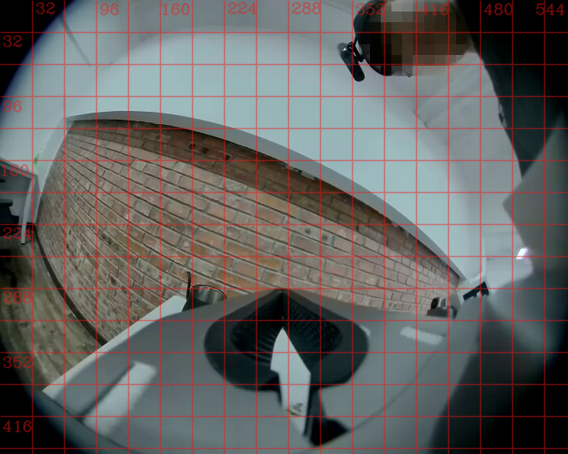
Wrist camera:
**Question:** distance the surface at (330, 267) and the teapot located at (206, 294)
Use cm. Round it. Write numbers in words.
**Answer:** forty-nine centimetres

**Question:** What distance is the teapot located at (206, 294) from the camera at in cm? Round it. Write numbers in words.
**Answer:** thirty-four centimetres

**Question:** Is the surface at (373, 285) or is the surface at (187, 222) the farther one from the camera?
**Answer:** the surface at (373, 285)

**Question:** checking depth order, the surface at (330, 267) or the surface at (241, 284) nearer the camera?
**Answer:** the surface at (241, 284)

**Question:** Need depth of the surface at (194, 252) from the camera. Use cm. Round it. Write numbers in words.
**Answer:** forty-six centimetres

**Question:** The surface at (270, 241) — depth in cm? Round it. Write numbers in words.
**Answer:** fifty-three centimetres

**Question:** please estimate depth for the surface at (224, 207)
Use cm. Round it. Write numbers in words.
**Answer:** fifty-one centimetres

